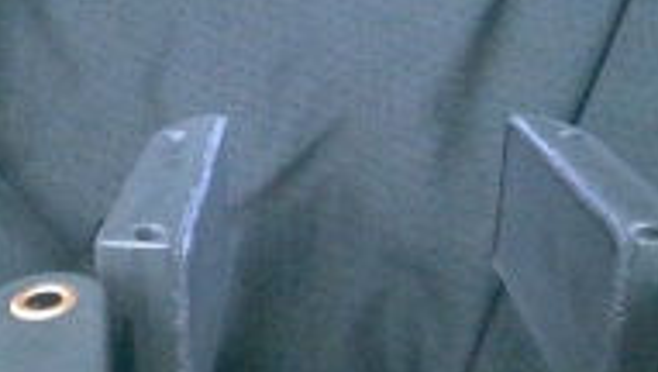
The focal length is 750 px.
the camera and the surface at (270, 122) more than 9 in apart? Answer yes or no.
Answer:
No
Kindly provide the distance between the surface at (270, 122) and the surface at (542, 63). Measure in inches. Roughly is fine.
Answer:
Estimated: 2 in.
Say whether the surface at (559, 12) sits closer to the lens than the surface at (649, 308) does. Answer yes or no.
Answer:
No
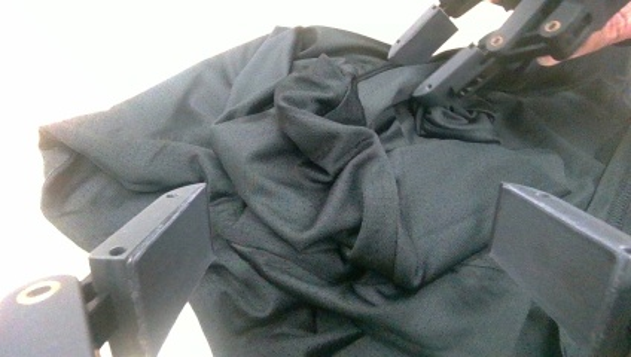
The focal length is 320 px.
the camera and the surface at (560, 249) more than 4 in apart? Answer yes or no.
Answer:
No
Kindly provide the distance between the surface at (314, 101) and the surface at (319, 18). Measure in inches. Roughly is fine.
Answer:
Estimated: 7 in.
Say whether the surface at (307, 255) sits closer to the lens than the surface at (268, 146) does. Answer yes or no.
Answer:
Yes
